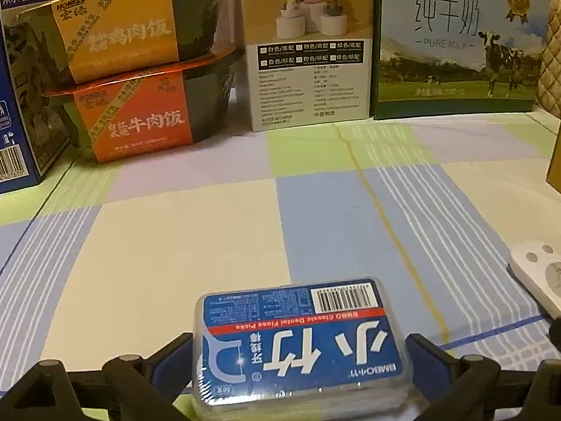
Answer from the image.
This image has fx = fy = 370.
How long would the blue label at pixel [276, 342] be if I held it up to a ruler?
70 millimeters.
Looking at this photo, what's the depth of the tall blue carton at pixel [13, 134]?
261 millimeters.
